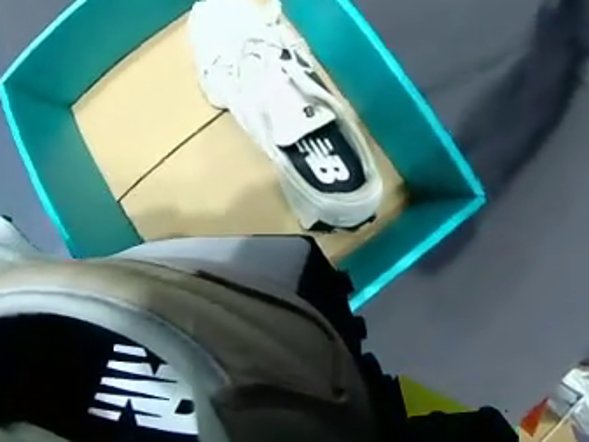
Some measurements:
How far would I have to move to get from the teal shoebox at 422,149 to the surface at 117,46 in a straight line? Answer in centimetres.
about 35.9 centimetres
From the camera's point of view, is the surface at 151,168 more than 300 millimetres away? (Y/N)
Y
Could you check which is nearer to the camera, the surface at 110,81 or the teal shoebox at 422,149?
the teal shoebox at 422,149
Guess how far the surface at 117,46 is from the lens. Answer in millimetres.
about 365 millimetres
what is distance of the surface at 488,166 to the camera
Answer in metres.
about 0.412 metres
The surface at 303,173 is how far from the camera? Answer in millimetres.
about 355 millimetres
